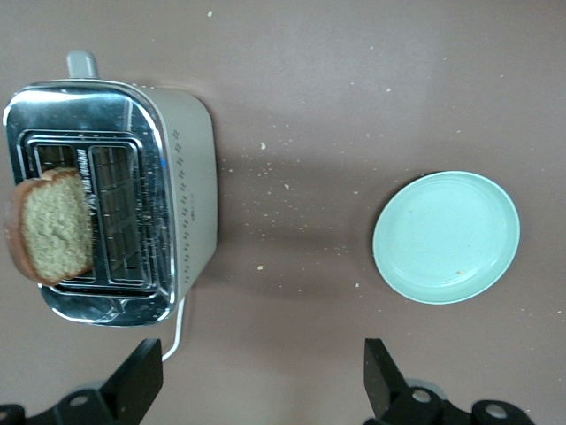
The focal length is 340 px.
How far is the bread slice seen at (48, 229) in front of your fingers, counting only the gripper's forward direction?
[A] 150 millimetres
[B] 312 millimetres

[A]

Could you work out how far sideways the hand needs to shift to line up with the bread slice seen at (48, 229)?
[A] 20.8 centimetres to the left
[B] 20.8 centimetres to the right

[A]

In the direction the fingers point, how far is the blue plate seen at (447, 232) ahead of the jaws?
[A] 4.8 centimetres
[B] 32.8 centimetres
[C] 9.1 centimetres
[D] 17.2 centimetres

[B]

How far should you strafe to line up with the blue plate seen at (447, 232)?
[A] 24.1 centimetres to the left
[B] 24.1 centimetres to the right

[B]

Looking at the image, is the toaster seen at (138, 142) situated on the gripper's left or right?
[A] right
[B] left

[B]

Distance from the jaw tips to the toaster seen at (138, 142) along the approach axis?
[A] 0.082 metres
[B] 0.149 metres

[B]

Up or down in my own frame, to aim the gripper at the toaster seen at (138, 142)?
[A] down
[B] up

[B]

